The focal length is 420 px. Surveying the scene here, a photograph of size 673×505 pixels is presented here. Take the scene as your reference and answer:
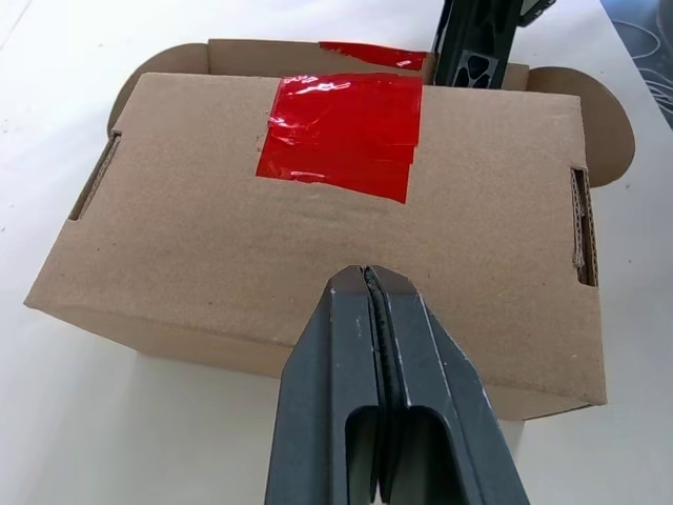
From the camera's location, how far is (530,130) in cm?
11.6

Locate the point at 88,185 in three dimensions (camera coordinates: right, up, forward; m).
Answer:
(-0.074, 0.021, 0.122)

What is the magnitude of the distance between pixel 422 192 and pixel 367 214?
1.6cm

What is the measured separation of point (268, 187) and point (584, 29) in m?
0.214

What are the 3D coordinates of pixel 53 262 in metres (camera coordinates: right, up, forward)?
(-0.077, -0.002, 0.112)

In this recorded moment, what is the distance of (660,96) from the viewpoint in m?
0.194

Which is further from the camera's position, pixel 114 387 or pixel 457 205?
pixel 114 387

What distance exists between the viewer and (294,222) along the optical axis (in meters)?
0.110

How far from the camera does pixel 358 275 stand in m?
0.093

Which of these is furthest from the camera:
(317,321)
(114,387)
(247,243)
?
(114,387)

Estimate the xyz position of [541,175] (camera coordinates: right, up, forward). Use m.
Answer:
(0.055, 0.021, 0.111)

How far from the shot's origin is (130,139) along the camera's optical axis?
5.09 inches

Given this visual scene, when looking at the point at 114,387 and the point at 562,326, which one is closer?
the point at 562,326

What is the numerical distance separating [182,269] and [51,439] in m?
0.095

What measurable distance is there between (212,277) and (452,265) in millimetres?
60

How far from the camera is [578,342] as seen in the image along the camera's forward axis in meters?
0.092

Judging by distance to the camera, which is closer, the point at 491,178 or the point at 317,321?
the point at 317,321

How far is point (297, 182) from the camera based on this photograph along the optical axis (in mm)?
115

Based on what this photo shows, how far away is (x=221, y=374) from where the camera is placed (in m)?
0.138

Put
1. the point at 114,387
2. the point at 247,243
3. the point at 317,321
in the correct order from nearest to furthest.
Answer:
the point at 317,321
the point at 247,243
the point at 114,387

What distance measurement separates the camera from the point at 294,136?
12.3 centimetres

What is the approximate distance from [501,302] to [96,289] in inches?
3.99
